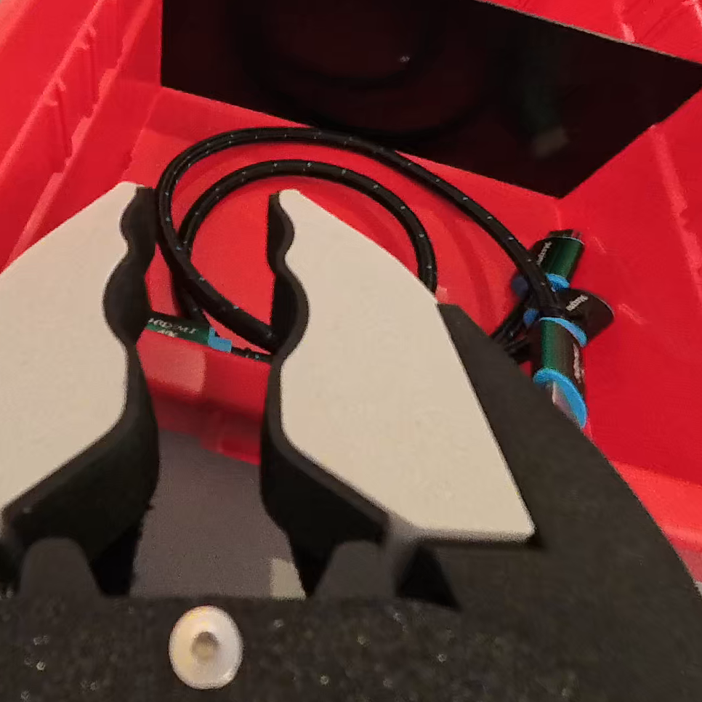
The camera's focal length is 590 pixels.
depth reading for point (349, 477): 0.073 m
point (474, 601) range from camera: 0.066 m
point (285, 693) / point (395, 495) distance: 0.025 m
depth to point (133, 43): 0.172 m
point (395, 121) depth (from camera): 0.242 m
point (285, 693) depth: 0.052 m
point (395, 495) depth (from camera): 0.072 m
